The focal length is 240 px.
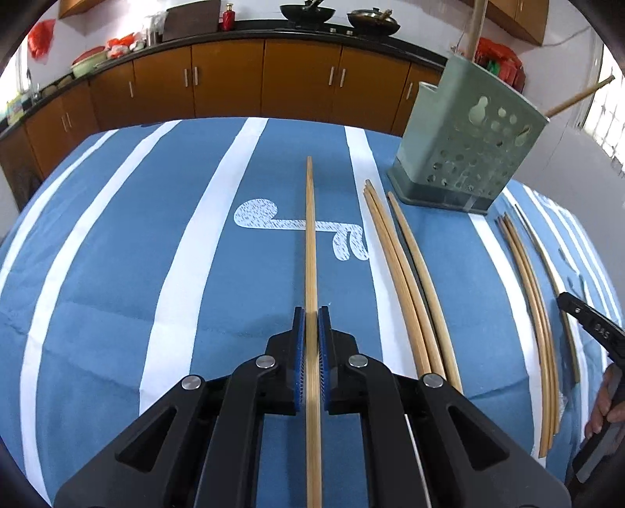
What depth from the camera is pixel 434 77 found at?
36.88 inches

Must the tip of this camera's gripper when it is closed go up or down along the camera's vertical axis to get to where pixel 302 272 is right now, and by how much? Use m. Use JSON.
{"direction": "up", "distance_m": 0.023}

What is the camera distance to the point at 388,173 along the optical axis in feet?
0.764

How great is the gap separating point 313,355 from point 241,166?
7.01 inches

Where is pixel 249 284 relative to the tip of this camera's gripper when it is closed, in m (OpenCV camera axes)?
(-0.036, -0.017, 0.008)

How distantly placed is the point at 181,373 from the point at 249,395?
0.215 ft

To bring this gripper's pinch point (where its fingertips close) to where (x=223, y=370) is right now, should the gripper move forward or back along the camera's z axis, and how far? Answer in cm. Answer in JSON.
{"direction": "back", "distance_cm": 2.5}

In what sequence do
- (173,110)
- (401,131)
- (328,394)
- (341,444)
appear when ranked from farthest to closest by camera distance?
(401,131) > (173,110) > (341,444) > (328,394)

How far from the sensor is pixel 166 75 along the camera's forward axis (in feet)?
2.731

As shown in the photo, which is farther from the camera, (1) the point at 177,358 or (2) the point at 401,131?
(2) the point at 401,131

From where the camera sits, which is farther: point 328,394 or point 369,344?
point 369,344

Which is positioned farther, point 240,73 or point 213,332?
point 240,73

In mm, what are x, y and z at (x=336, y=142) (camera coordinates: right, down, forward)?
(29, -132, 263)

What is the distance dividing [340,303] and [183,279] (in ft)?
0.320

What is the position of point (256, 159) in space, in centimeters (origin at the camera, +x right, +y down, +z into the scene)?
(-5.4, -9.3, 22.0)

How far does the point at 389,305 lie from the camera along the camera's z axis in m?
0.142

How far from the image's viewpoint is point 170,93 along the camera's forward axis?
3.041 ft

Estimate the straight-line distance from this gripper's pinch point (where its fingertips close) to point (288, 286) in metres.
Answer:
0.023

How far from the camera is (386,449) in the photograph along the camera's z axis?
41mm

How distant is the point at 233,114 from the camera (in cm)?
111.3

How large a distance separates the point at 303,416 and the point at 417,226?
0.555 ft

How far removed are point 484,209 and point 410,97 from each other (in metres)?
1.221

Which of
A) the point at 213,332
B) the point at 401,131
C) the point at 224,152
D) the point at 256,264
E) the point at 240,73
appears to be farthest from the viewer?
the point at 401,131

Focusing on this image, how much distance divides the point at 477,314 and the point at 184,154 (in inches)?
12.10

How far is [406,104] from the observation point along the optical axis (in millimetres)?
1096

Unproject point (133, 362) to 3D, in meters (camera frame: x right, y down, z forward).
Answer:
(-0.099, 0.060, 0.096)

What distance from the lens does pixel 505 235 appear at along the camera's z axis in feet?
0.685
